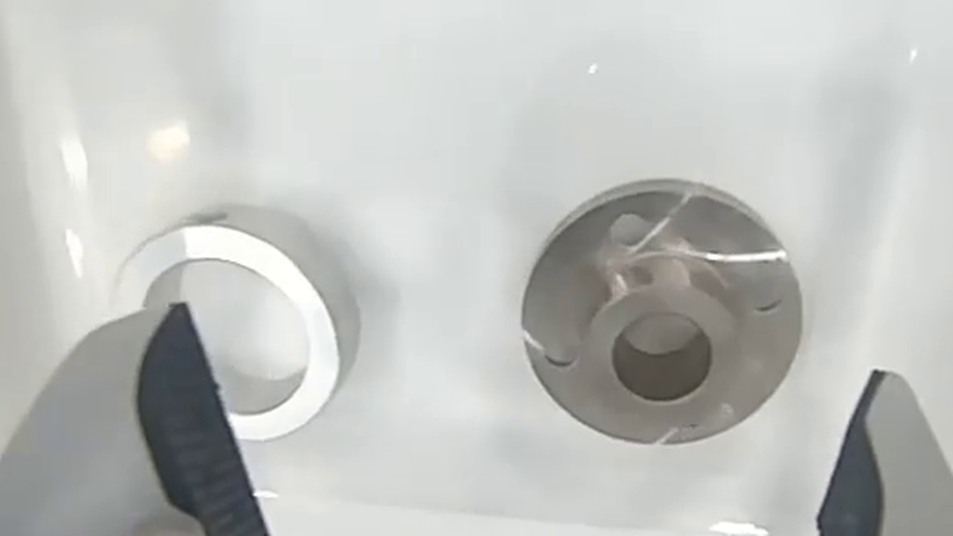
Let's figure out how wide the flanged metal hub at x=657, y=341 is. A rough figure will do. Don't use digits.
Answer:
Six centimetres
